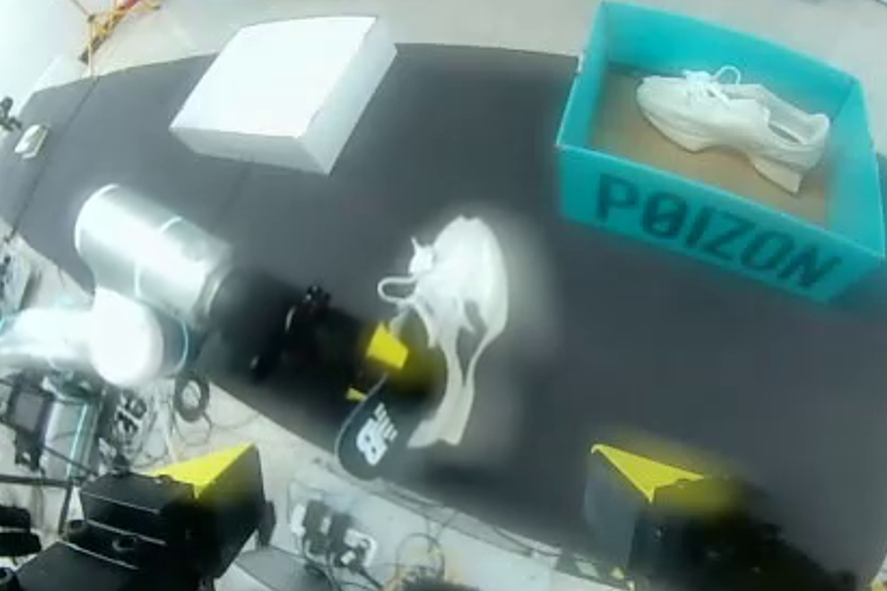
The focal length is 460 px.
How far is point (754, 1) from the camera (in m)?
1.441
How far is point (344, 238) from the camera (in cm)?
67.5
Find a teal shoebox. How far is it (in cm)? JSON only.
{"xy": [700, 205], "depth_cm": 41.9}
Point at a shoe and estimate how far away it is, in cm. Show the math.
Position in the image: (452, 287)
Edges: (434, 240), (468, 414)
Apparent span = √((468 − 434)² + (414 − 240)²) = 177 px
Physical span ≈ 21.8 cm
Depth = focal length × physical span / apparent span = 460 × 21.8 / 177 = 56.7 cm
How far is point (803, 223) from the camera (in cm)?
34.4
